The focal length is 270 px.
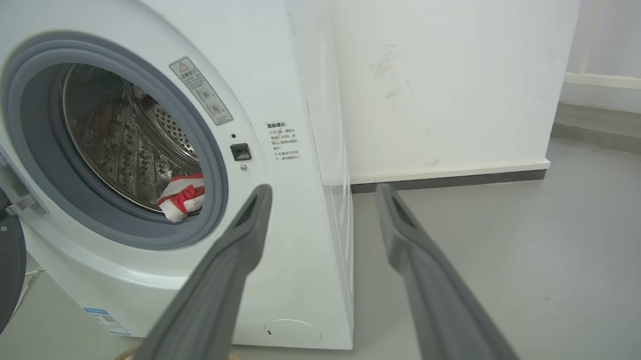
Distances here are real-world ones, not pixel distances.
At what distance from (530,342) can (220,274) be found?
691mm

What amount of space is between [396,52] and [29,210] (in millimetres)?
900

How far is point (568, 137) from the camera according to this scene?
43.64 inches

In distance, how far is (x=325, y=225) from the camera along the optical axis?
362 mm

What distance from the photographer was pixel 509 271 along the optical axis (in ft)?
2.134

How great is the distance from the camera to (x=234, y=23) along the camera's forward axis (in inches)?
9.51

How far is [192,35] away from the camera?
0.819 feet

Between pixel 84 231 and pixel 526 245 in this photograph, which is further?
pixel 526 245

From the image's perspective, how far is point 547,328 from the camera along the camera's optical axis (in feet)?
1.715

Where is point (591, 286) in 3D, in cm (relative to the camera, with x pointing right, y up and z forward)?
(61.8, -24.3, 57.6)

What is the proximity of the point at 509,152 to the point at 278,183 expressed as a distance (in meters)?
0.883

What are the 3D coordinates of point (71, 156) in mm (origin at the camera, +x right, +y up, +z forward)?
(-445, 43, 456)

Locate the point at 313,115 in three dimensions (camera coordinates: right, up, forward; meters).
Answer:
(-0.008, 0.073, 0.297)

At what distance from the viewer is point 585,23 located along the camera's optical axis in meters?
1.018

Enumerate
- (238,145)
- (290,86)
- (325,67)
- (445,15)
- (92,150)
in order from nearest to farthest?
(290,86) → (238,145) → (325,67) → (92,150) → (445,15)

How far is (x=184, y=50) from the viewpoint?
0.903 ft

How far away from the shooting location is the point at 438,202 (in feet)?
3.018

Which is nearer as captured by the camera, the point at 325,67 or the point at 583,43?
the point at 325,67

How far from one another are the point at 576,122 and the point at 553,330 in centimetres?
102.4

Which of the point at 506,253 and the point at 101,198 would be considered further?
the point at 506,253

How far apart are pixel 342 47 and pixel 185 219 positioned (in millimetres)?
623

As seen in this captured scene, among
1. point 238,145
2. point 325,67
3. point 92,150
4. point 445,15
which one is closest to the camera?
point 238,145

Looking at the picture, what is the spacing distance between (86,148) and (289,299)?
1.595ft
